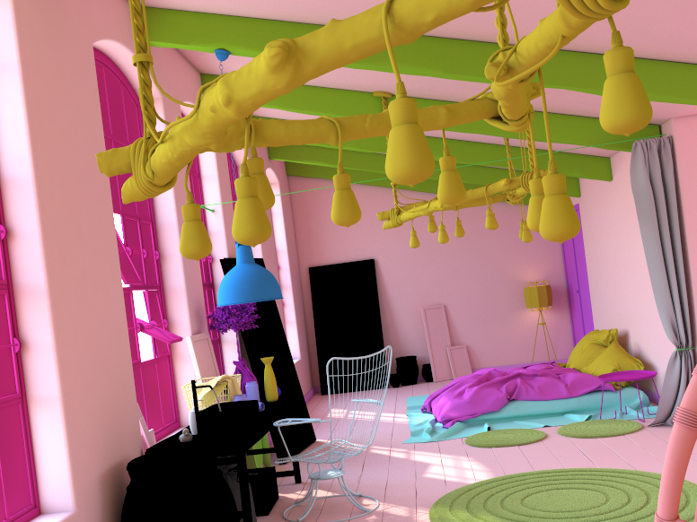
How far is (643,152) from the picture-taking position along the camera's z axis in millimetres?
7696

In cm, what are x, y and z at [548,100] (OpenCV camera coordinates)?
(186, -150, 756)

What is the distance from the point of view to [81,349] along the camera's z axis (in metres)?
4.44

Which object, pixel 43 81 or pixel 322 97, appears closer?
pixel 43 81

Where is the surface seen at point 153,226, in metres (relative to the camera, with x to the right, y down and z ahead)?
(-1.65, -0.29, 6.71)

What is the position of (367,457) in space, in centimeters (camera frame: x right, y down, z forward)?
(19, 199, 795)

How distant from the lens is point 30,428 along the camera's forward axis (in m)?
4.14

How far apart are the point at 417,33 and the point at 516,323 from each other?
12.3 m

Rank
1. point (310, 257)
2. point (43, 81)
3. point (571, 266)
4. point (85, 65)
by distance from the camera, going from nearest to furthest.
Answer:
point (43, 81) < point (85, 65) < point (571, 266) < point (310, 257)

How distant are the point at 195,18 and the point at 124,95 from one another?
0.86 m

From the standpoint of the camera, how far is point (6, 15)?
4212mm

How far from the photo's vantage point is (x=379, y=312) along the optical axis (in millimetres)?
13563

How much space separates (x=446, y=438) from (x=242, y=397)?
3.22m

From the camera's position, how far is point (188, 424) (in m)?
6.70

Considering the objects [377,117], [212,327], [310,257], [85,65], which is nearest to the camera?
[377,117]

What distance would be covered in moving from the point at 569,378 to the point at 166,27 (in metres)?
5.95

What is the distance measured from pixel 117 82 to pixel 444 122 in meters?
4.28

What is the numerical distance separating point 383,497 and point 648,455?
2.31m

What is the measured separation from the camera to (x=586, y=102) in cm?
747

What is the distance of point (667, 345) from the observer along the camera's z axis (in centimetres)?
849

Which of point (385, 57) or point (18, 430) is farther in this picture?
point (385, 57)

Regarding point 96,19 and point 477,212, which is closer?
point 96,19

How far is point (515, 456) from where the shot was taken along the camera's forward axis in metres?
7.25
